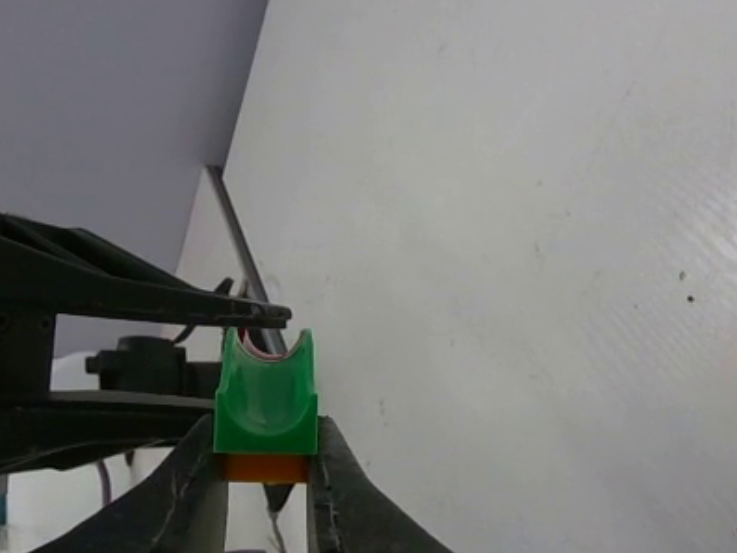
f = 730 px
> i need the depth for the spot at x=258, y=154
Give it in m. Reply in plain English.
In this image, the depth of the spot at x=258, y=154 is roughly 0.680 m.
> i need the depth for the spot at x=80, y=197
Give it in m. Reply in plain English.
In this image, the depth of the spot at x=80, y=197 is roughly 0.779 m.
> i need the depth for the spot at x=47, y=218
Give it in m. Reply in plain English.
In this image, the depth of the spot at x=47, y=218 is roughly 0.777 m.
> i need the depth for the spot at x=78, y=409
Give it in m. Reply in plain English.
In this image, the depth of the spot at x=78, y=409 is roughly 0.147 m.
